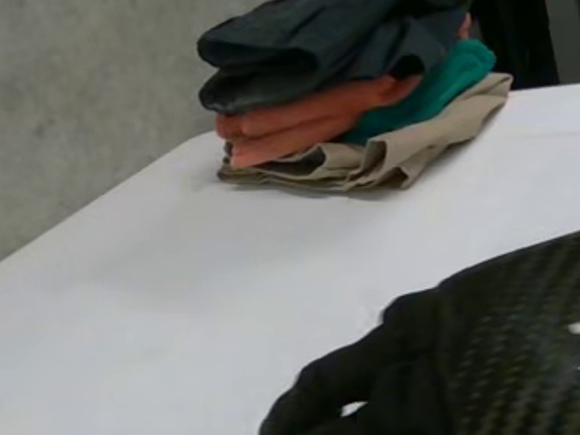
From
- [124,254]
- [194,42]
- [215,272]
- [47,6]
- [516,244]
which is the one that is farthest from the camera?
[194,42]

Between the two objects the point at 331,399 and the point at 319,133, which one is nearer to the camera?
the point at 331,399

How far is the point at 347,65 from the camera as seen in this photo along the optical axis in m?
0.572

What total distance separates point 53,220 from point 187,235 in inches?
9.91

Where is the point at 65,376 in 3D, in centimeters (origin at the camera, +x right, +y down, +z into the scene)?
(-15.1, 10.6, 47.7)

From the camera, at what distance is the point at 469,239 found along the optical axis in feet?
1.545

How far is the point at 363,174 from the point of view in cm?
57.9

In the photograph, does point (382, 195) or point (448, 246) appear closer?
point (448, 246)

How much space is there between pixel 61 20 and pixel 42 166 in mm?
179

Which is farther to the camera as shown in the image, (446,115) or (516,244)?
(446,115)

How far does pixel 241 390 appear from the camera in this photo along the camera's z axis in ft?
1.309

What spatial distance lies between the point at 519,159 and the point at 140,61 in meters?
0.552

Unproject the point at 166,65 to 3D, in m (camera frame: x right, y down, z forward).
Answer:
(-0.174, -0.215, 0.948)

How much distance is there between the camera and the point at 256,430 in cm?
36.5

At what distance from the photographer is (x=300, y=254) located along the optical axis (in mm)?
528

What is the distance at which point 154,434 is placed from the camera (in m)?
0.389

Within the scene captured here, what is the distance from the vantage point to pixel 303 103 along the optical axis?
602 mm

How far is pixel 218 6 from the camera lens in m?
1.032

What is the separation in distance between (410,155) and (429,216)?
65 millimetres

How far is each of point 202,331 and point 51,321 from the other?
0.165m

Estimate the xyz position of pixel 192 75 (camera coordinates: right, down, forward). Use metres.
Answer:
(-0.143, -0.209, 0.989)

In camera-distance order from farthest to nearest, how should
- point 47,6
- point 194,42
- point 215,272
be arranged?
point 194,42 → point 47,6 → point 215,272

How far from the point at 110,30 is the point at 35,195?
0.239m
